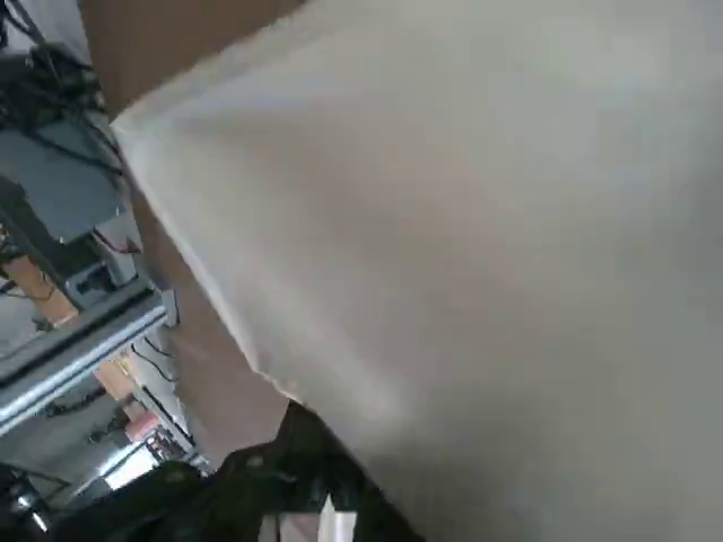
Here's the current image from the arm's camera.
What's the z-distance of the spot at (25, 49) from the camera? Around 11.7 in
What's the z-distance of the spot at (112, 325) from the camera? Around 14.8 in
What's the z-distance of the spot at (62, 210) from the camera? Around 11.9 in
What's the z-distance of the spot at (199, 52) from the camera? Around 6.2 in
What's the z-distance of the spot at (26, 159) from the camera? Around 11.0 in
What's the z-distance of the spot at (93, 294) from the camera? Around 20.4 in
